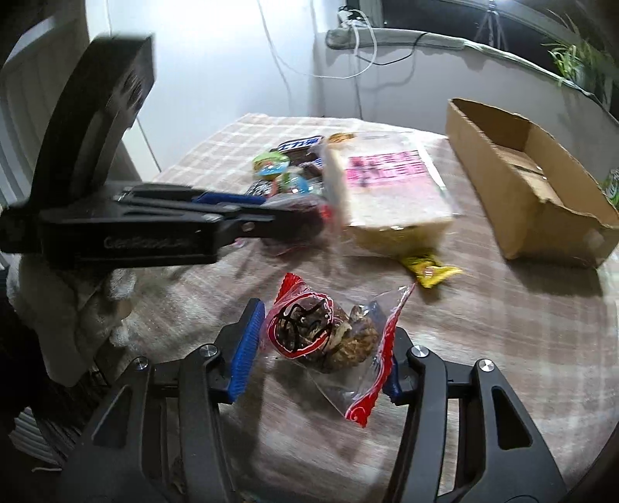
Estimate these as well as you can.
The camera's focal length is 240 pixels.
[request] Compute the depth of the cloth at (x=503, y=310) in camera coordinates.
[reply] The camera is 11.3 cm from the cloth at (x=503, y=310).
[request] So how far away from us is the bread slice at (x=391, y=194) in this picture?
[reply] 14.9 cm from the camera.
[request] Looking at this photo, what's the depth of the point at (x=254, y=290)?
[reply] It's about 15.2 cm away.
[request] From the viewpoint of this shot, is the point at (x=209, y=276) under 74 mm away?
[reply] no
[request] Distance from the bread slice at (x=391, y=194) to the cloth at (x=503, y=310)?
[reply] I'd say 11.1 cm.
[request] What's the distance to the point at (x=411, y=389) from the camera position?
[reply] I'd say 6.2 cm.
